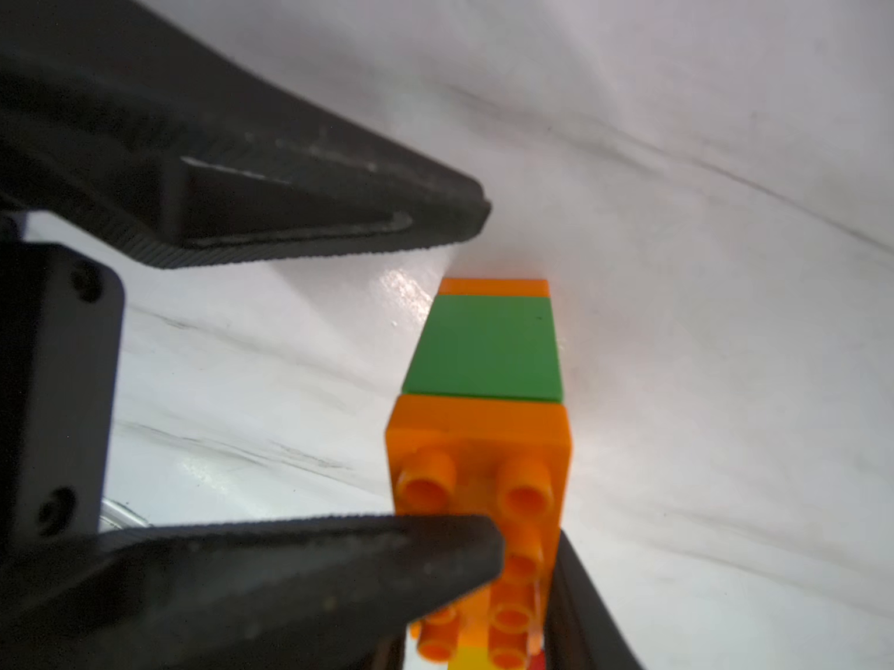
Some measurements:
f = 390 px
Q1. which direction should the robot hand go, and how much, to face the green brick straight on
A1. Right 0.1 inches, up 1.9 inches.

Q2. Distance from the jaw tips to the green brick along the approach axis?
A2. 0.7 inches.

